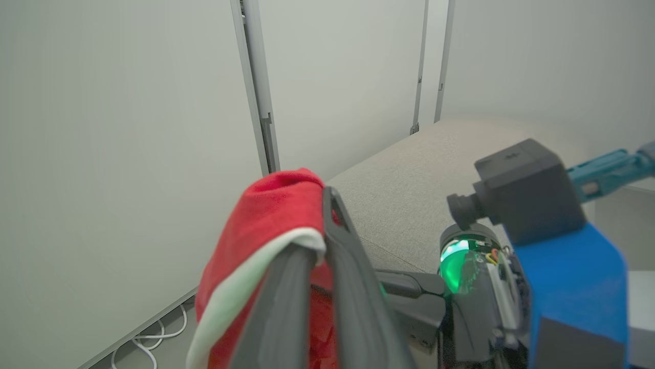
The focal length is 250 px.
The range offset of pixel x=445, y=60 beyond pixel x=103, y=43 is 84.6 centimeters.
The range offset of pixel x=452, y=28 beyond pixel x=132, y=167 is 68.1 centimeters.
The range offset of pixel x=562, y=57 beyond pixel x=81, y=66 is 53.5 centimeters.
